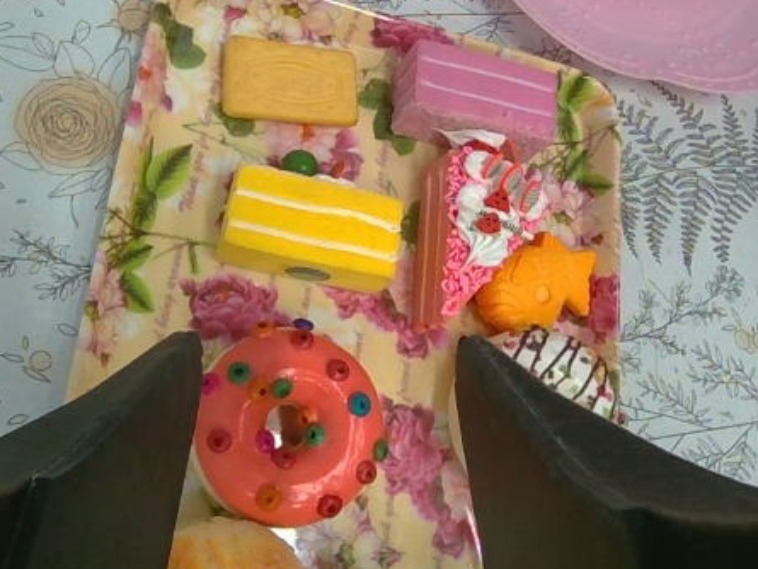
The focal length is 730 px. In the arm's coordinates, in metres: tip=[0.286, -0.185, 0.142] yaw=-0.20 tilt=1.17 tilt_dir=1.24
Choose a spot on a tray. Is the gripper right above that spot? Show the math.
Tray: pixel (394, 540)
Where the gripper would land: (247, 395)
Offset right in the image ~ 0.062 m
Offset up in the image ~ -0.050 m
Image right, in the arm's axes = (cos(yaw), sin(yaw)) = (cos(-0.20), sin(-0.20)) = (0.980, -0.199)
Image up, in the arm's axes = (-sin(yaw), cos(yaw)) = (0.199, 0.980)
Move = offset right * image right + offset up * image up = 0.062 * (0.980, -0.199) + (-0.050) * (0.199, 0.980) = (0.051, -0.061) m
Goal = tip + move = (0.286, -0.185) + (0.051, -0.061) = (0.337, -0.246) m
Distance to move = sqrt(0.051**2 + (-0.061)**2) = 0.080 m
Lined up (within 0.02 m)? 0.080 >= 0.02, so no
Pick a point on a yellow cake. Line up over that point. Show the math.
Yellow cake: pixel (309, 229)
Where the gripper would land: (247, 395)
Offset right in the image ~ 0.021 m
Offset up in the image ~ 0.059 m
Image right, in the arm's axes = (cos(yaw), sin(yaw)) = (cos(-0.20), sin(-0.20)) = (0.980, -0.199)
Image up, in the arm's axes = (-sin(yaw), cos(yaw)) = (0.199, 0.980)
Move = offset right * image right + offset up * image up = 0.021 * (0.980, -0.199) + 0.059 * (0.199, 0.980) = (0.032, 0.054) m
Goal = tip + move = (0.286, -0.185) + (0.032, 0.054) = (0.318, -0.131) m
Distance to move = sqrt(0.032**2 + 0.054**2) = 0.063 m
Lined up before moving (within 0.02 m)? 0.063 >= 0.02, so no
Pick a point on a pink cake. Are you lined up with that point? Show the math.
Pink cake: pixel (465, 89)
Where the gripper would land: (247, 395)
Offset right in the image ~ 0.086 m
Offset up in the image ~ 0.127 m
Image right, in the arm's axes = (cos(yaw), sin(yaw)) = (cos(-0.20), sin(-0.20)) = (0.980, -0.199)
Image up, in the arm's axes = (-sin(yaw), cos(yaw)) = (0.199, 0.980)
Move = offset right * image right + offset up * image up = 0.086 * (0.980, -0.199) + 0.127 * (0.199, 0.980) = (0.110, 0.107) m
Goal = tip + move = (0.286, -0.185) + (0.110, 0.107) = (0.396, -0.078) m
Distance to move = sqrt(0.110**2 + 0.107**2) = 0.153 m
Lined up (within 0.02 m)? 0.153 >= 0.02, so no
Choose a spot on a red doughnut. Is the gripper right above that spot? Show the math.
Red doughnut: pixel (285, 471)
Where the gripper would land: (247, 395)
Offset right in the image ~ 0.014 m
Offset up in the image ~ -0.024 m
Image right, in the arm's axes = (cos(yaw), sin(yaw)) = (cos(-0.20), sin(-0.20)) = (0.980, -0.199)
Image up, in the arm's axes = (-sin(yaw), cos(yaw)) = (0.199, 0.980)
Move = offset right * image right + offset up * image up = 0.014 * (0.980, -0.199) + (-0.024) * (0.199, 0.980) = (0.009, -0.026) m
Goal = tip + move = (0.286, -0.185) + (0.009, -0.026) = (0.295, -0.211) m
Distance to move = sqrt(0.009**2 + (-0.026)**2) = 0.028 m
Lined up (within 0.02 m)? 0.028 >= 0.02, so no
